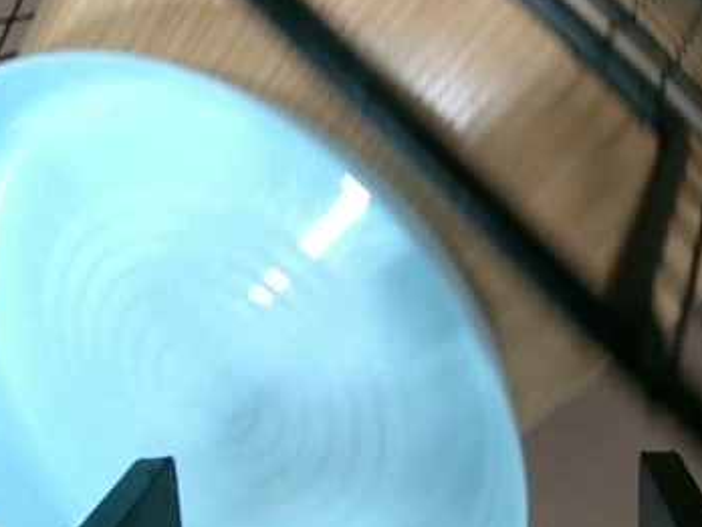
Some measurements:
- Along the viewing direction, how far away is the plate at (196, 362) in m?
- Somewhere near 0.213 m.
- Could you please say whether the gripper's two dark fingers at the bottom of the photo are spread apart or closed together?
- Spread apart
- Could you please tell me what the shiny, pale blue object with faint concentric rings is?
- It appears to be a round plate or shallow dish.
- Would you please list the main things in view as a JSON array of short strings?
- ["pale blue round dish", "wooden surface", "dark bars", "thin wire grid", "dark gripper fingertips"]
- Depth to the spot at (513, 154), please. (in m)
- Depth: 0.148 m.
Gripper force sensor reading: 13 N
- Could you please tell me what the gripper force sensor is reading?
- The gripper force sensor is reading 13 N.
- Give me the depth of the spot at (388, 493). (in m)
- Roughly 0.199 m.
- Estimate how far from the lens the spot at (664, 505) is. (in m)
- 0.128 m from the camera.
